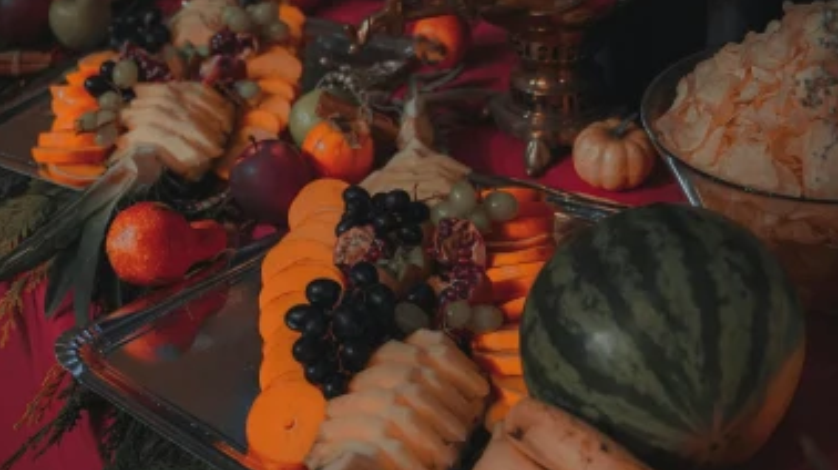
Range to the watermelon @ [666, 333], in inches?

I'd say 51 in.

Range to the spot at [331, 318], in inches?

I'd say 56 in.

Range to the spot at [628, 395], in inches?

I'd say 51 in.

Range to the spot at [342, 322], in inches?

I'd say 56 in.

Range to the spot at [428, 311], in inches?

I'd say 58 in.

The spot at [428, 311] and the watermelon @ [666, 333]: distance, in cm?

22 cm or so.

